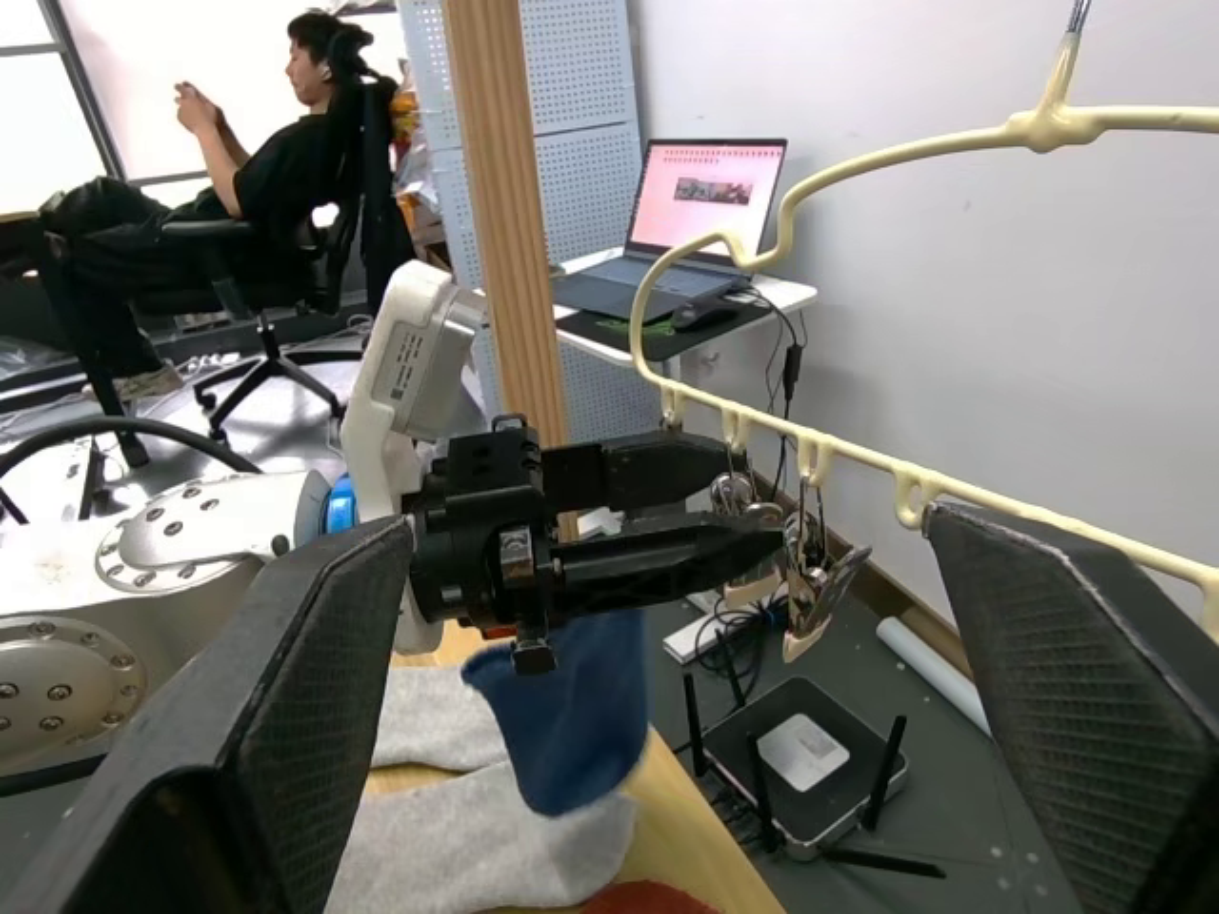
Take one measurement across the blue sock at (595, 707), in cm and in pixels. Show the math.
Physical span ≈ 6.5 cm
Opposite edges: (503, 739), (649, 689)
Span in pixels = √((649 - 503)² + (739 - 689)²) = 154 px
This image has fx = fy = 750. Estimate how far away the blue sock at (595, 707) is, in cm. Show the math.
Depth = focal length × physical span / span in pixels = 750 × 6.5 / 154 = 31.7 cm
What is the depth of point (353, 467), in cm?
22.0
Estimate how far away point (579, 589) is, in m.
0.217
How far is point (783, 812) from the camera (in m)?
1.013
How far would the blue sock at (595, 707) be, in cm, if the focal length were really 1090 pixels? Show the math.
Depth = focal length × physical span / span in pixels = 1090 × 6.5 / 154 = 46.0 cm
